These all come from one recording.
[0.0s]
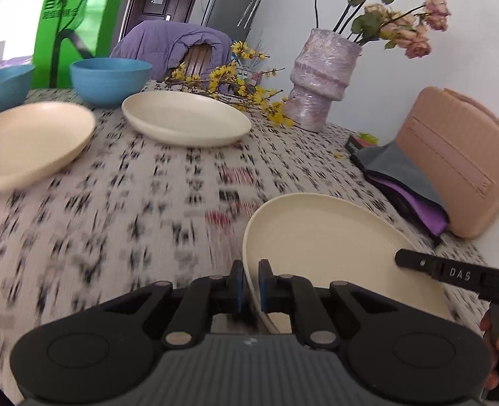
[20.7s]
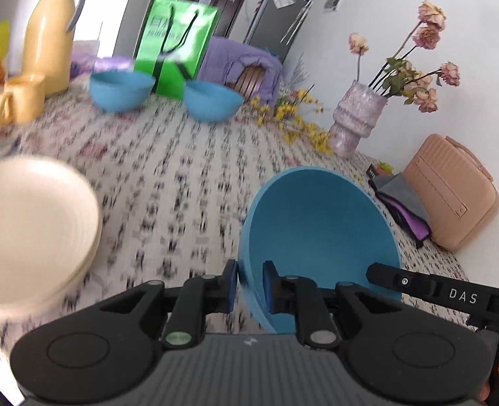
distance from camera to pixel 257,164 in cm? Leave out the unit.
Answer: 49.2
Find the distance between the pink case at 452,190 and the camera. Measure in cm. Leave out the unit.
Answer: 51.0
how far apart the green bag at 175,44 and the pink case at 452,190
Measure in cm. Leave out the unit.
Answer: 84.2
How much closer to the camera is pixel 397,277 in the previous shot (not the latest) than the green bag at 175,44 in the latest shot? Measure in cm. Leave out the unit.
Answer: 33.4
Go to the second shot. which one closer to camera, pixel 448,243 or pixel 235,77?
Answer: pixel 448,243
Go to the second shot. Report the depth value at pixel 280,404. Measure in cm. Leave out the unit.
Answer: 3.7
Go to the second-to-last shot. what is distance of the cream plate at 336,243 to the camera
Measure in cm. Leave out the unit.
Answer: 22.6
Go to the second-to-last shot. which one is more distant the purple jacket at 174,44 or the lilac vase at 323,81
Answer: purple jacket
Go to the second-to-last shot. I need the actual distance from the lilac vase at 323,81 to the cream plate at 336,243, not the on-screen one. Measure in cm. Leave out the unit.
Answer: 41.2
